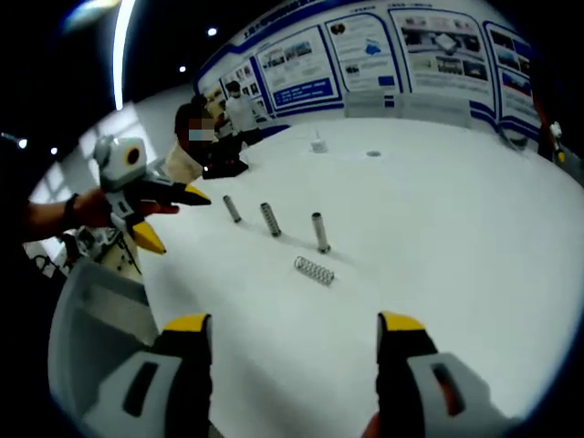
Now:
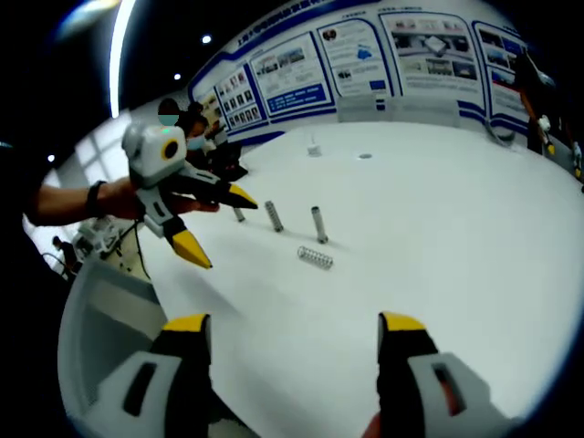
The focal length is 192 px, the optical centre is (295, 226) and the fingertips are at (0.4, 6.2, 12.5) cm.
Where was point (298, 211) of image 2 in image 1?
[299, 214]
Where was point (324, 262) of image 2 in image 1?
[324, 276]
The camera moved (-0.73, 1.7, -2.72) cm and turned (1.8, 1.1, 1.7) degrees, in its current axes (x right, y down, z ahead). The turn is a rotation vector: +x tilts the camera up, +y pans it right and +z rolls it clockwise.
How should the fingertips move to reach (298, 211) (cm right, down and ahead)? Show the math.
In image 1: (299, 214)
Lens distortion: small
Corrected for the turn = (299, 214) rotated by (-1.8, -1.1, -1.7) degrees = (295, 220)
Shift in y = 220 - 211 = 9 px, too small to triangulate
Estimated depth ≈ 36.6 cm
Right of the camera = (x - centre x) * depth / focal length = (298 - 295) * 36.6 / 192 = 0.6 cm
Down from the camera = (y - centre y) * depth / focal length = (211 - 226) * 36.6 / 192 = -2.9 cm
Offset = (right, down, depth) - fingertips = (0.6, -2.9, 36.6) - (0.4, 6.2, 12.5) = (0.2, -9.1, 24.1) cm
If I closed now, would that point be between the fingertips? no
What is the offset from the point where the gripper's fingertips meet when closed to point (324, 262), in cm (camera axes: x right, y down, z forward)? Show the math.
In image 1: (324, 276)
Lens distortion: small
Corrected for the turn = (324, 276) rotated by (-1.8, -1.1, -1.7) degrees = (322, 282)
Shift in y = 282 - 262 = 20 px
Pixels from centre = 282 - 226 = 56 px
Depth = (focal length * move down - pixels from centre * move ahead) / shift = (192 * 1.7 - 56 * (-2.72)) / 20 = (326.4 - (-152.32)) / 20 = 478.72 / 20 = 23.9 cm
Right of the camera = (x - centre x) * depth / focal length = (324 - 295) * 23.9 / 192 = 3.6 cm
Down from the camera = (y - centre y) * depth / focal length = (262 - 226) * 23.9 / 192 = 4.5 cm
Offset = (right, down, depth) - fingertips = (3.6, 4.5, 23.9) - (0.4, 6.2, 12.5) = (3.2, -1.7, 11.4) cm
If I closed now, would that point be between the fingertips? no
